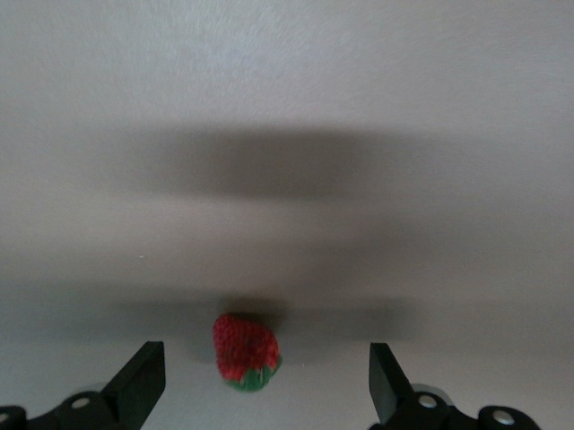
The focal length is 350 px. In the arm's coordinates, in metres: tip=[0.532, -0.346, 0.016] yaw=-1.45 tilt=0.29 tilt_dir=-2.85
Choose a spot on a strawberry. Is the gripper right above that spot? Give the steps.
Strawberry: pixel (246, 345)
Where the gripper would land: (267, 343)
Error right in the image ~ -0.010 m
Error up in the image ~ 0.001 m
Image right, in the arm's axes = (cos(yaw), sin(yaw)) = (cos(-1.45), sin(-1.45)) = (0.121, -0.993)
Image up, in the arm's axes = (-sin(yaw), cos(yaw)) = (0.993, 0.121)
Move = error right * image right + error up * image up = -0.010 * (0.121, -0.993) + 0.001 * (0.993, 0.121) = (0.000, 0.010) m
Goal = tip + move = (0.532, -0.346) + (0.000, 0.010) = (0.532, -0.336) m
Distance to move = sqrt(0.000**2 + 0.010**2) = 0.010 m
Lined up (within 0.02 m)? 0.010 < 0.02, so yes
